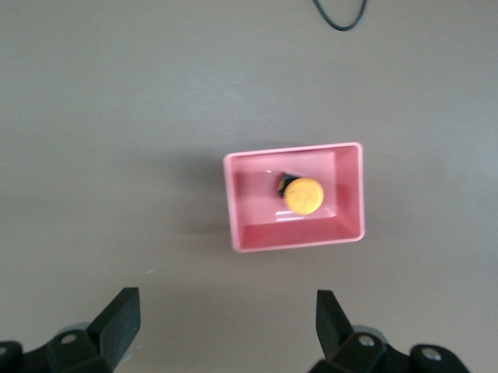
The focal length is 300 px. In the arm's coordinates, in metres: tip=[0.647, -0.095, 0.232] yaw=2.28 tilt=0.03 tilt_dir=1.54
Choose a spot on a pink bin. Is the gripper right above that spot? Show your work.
Pink bin: pixel (263, 224)
Where the gripper would land: (236, 221)
Offset right in the image ≈ 0.035 m
Offset up in the image ≈ -0.021 m
Image right, in the arm's axes = (cos(yaw), sin(yaw)) = (cos(2.28), sin(2.28)) = (-0.651, 0.759)
Image up, in the arm's axes = (-sin(yaw), cos(yaw)) = (-0.759, -0.651)
Move = offset right × image right + offset up × image up = 0.035 × (-0.651, 0.759) + (-0.021) × (-0.759, -0.651) = (-0.007, 0.040) m
Target = tip + move = (0.647, -0.095) + (-0.007, 0.040) = (0.640, -0.055) m
Length of the move = √((-0.007)² + 0.040²) = 0.041 m
Lined up (within 0.02 m)? 0.041 ≥ 0.02, so no
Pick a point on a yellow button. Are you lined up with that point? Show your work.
Yellow button: pixel (303, 194)
Where the gripper would land: (236, 221)
Offset right in the image ≈ 0.071 m
Offset up in the image ≈ 0.032 m
Image right, in the arm's axes = (cos(yaw), sin(yaw)) = (cos(2.28), sin(2.28)) = (-0.651, 0.759)
Image up, in the arm's axes = (-sin(yaw), cos(yaw)) = (-0.759, -0.651)
Move = offset right × image right + offset up × image up = 0.071 × (-0.651, 0.759) + 0.032 × (-0.759, -0.651) = (-0.071, 0.033) m
Target = tip + move = (0.647, -0.095) + (-0.071, 0.033) = (0.576, -0.062) m
Length of the move = √((-0.071)² + 0.033²) = 0.078 m
Lined up (within 0.02 m)? 0.078 ≥ 0.02, so no
